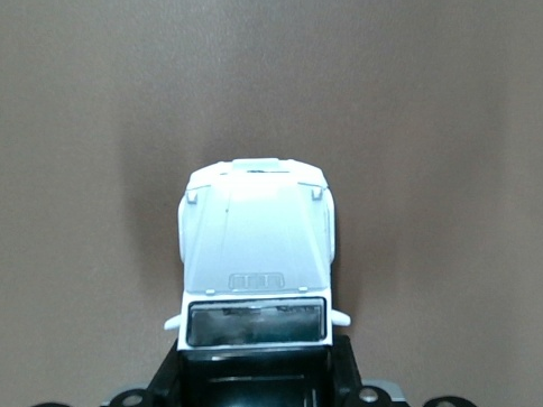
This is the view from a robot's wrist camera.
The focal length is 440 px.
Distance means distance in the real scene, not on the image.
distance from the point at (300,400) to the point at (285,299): 3.0 cm.
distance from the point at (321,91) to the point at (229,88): 3.3 cm.
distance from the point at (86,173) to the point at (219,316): 7.4 cm.
